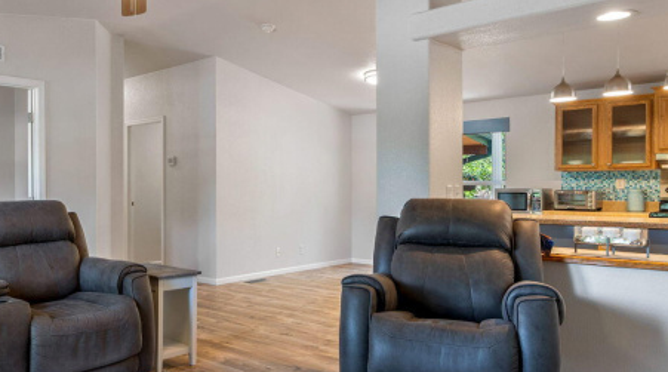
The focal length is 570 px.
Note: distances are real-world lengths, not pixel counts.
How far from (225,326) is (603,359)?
8.48 feet

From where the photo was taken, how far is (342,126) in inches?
336

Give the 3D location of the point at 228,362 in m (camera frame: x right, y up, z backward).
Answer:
(-0.70, -1.16, -3.67)

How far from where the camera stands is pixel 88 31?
4.74m

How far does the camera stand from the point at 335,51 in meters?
5.96

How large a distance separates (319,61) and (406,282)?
3.75m

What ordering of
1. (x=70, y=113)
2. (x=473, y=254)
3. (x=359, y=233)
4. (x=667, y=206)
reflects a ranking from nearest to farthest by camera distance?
(x=473, y=254) < (x=70, y=113) < (x=667, y=206) < (x=359, y=233)

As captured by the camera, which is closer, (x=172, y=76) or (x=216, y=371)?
(x=216, y=371)

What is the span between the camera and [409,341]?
263 cm

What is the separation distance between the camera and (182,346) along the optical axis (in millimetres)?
3571

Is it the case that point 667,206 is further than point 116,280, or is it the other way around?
point 667,206

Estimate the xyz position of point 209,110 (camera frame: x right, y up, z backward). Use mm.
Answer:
(-1444, 863, -6380)

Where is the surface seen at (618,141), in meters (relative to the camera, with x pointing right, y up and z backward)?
(2.82, 0.45, -6.63)

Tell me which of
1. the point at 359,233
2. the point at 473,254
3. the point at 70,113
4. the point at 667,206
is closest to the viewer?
the point at 473,254

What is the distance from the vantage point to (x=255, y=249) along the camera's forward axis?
700 cm

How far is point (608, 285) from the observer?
3.34m

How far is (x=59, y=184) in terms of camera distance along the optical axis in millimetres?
4502

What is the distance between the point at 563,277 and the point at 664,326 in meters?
0.48

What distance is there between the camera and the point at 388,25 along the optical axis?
372 cm

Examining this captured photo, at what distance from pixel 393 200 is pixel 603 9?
4.83 feet

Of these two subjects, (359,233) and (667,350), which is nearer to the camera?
(667,350)

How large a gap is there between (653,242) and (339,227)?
12.3ft

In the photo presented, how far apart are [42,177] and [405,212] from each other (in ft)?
9.71
